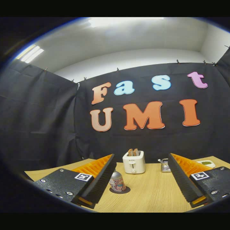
The estimated distance from the table at (152, 194) to the dark coaster at (127, 189) is 0.14 metres.
The straight-line distance between the surface at (194, 72) and the surface at (221, 107) is 0.50 metres.
The toaster at (133, 162) lies at roughly 0.56 metres from the camera.
The table at (152, 194) appears at a camera distance of 0.31 metres.
The dark coaster at (127, 189) lies at roughly 0.39 metres from the camera.
The surface at (90, 62) and the surface at (99, 80) differ in depth, and the closer of them is the surface at (99, 80).
Of the two, the surface at (121, 49) and the surface at (103, 88), the farther is the surface at (121, 49).
